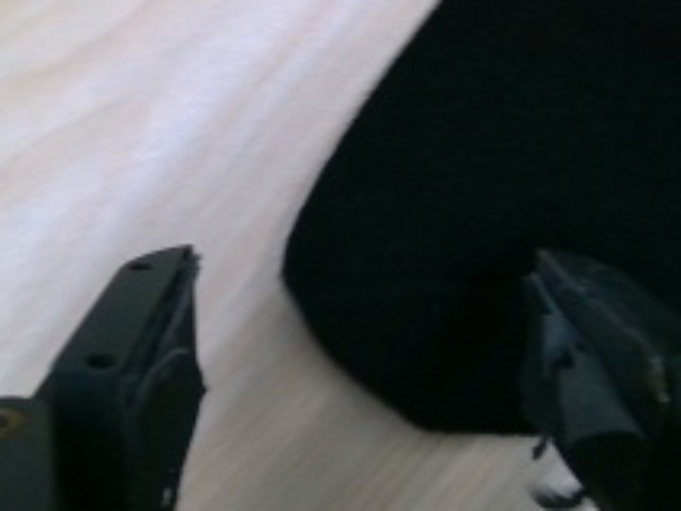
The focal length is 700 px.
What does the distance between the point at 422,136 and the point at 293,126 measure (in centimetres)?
2.4

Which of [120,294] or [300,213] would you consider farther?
[300,213]

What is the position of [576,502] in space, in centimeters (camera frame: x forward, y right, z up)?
(11.9, 4.0, -4.2)

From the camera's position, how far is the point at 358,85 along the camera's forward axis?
13.0 centimetres

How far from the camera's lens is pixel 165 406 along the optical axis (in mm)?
81

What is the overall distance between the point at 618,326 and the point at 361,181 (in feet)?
0.194

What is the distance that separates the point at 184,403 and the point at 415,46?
0.259ft

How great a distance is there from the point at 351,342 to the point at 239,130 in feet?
0.145

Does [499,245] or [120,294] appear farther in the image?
[499,245]

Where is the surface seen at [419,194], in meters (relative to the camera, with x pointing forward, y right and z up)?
(0.127, 0.014, 0.011)

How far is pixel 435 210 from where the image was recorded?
0.415 ft

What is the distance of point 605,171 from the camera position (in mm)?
127

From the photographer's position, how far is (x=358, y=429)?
12.1 cm

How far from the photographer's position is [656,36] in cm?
12.8

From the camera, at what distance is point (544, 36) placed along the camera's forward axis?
5.13 inches

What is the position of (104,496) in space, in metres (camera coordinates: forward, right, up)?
(0.069, -0.024, -0.025)

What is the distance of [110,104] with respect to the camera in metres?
0.130

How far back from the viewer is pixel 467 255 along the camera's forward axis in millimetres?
125

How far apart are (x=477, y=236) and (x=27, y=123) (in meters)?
0.087

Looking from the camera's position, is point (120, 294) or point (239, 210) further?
point (239, 210)

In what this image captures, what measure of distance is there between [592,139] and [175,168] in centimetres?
7.6
